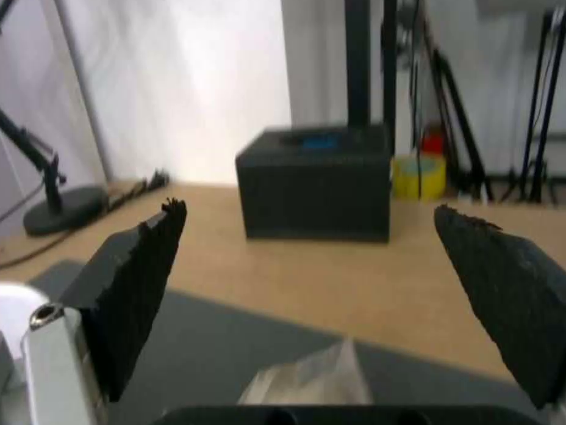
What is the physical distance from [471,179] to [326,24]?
170.6cm

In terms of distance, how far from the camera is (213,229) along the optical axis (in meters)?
0.475

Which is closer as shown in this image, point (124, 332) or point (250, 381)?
point (124, 332)

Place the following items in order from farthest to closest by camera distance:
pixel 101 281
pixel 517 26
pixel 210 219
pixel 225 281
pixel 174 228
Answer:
1. pixel 517 26
2. pixel 210 219
3. pixel 225 281
4. pixel 174 228
5. pixel 101 281

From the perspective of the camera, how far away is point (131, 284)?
0.085 meters

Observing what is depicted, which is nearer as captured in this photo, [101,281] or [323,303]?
[101,281]

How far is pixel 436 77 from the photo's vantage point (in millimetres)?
2081

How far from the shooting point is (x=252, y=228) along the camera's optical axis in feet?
1.387

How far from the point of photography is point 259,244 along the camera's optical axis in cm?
41.7

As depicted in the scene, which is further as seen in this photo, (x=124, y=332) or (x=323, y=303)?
(x=323, y=303)

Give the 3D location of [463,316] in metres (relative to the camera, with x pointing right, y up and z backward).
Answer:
(0.162, -0.070, -0.264)

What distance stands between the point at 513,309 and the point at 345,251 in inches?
11.34

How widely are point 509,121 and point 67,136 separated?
271.8cm

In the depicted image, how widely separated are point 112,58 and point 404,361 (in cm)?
72.9

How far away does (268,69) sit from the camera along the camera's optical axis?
20.13 inches

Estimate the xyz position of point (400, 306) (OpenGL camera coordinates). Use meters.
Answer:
(0.113, -0.068, -0.285)

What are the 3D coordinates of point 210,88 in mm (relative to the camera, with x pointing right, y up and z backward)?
(-139, 179, -575)

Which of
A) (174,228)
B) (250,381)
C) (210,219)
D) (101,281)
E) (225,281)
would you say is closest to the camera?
(101,281)

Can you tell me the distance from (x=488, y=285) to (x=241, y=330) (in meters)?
0.234

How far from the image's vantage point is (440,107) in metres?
2.139

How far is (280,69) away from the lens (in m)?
0.503

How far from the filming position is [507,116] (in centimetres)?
221.7

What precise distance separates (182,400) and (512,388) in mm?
248
